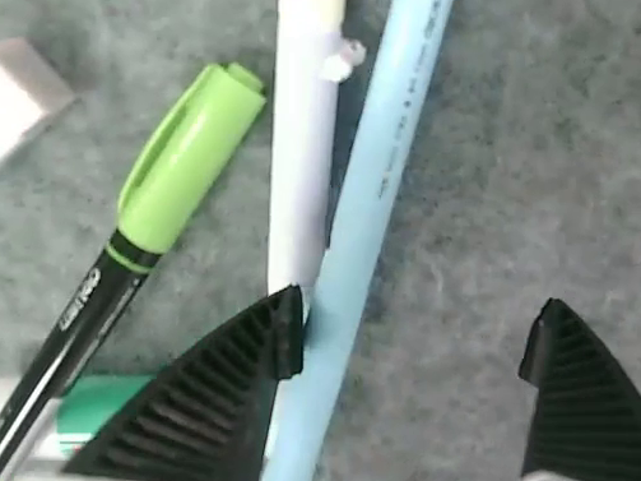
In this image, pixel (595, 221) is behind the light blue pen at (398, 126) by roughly 22 mm.
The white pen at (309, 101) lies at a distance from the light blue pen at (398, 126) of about 18 mm.
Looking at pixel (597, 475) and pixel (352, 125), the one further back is pixel (352, 125).
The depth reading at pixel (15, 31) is 120 mm.
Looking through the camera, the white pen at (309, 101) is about 109 mm away.
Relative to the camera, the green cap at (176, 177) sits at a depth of 117 mm.
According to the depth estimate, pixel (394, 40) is 104 mm from the camera.
